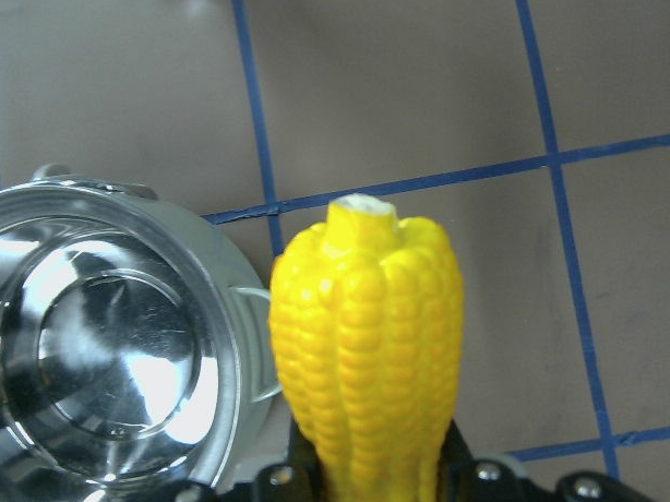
[INFO] the spot at pixel (231, 407) z distance from camera (centimeters): 30
[INFO] the spot at pixel (177, 105) depth (from camera) (centimeters): 44
[INFO] Euclidean distance the spot at pixel (88, 456) to the spot at pixel (231, 407) (centimeters): 18
[INFO] point-to-point distance the spot at pixel (428, 171)–the spot at pixel (177, 105) (centimeters): 22
[INFO] true distance the spot at pixel (368, 192) to the spot at pixel (485, 399) (centimeters): 20
[INFO] the spot at pixel (485, 399) z-depth (centimeters): 42
[INFO] viewer distance to the spot at pixel (88, 456) (centimeters): 40
